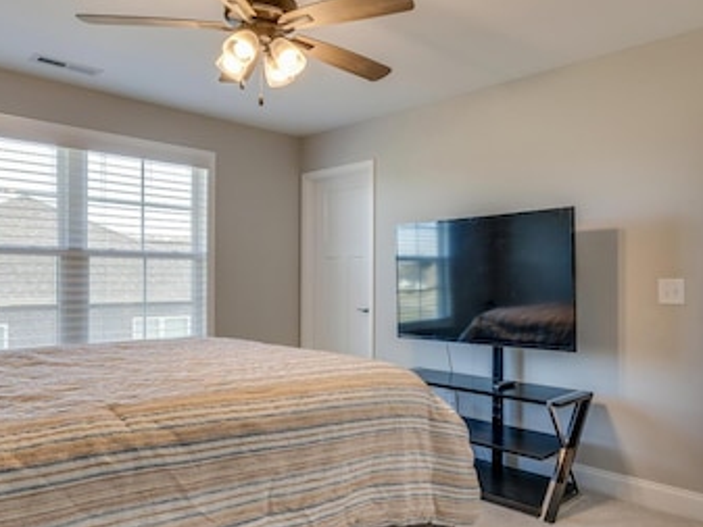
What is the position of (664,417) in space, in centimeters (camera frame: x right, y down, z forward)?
(161, 79, 286)

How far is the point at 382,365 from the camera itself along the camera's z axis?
7.19 feet

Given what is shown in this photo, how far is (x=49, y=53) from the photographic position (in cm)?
349

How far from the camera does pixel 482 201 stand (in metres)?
3.75

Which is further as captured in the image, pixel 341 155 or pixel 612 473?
pixel 341 155

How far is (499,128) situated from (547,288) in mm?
1147

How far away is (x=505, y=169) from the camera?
143 inches

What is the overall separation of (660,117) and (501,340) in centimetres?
143

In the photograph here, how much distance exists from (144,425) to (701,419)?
2550mm

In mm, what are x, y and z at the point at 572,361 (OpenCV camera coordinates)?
(1268, 560, 3259)

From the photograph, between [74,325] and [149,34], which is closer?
[149,34]

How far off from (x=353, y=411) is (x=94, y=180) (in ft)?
9.69

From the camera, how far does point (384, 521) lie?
6.15ft

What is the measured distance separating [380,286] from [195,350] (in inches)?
77.3

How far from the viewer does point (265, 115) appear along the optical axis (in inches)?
179

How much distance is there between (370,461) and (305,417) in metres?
0.29

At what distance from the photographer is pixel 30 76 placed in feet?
12.6

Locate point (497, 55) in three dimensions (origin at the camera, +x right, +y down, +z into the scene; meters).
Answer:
(0.80, -1.12, 3.22)

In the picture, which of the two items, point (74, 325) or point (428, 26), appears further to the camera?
point (74, 325)

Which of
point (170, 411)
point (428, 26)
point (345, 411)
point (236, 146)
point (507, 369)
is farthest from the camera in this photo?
point (236, 146)

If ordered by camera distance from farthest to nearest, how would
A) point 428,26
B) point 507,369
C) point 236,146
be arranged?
point 236,146, point 507,369, point 428,26

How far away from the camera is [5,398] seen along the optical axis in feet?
5.62

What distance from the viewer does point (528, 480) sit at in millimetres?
3199
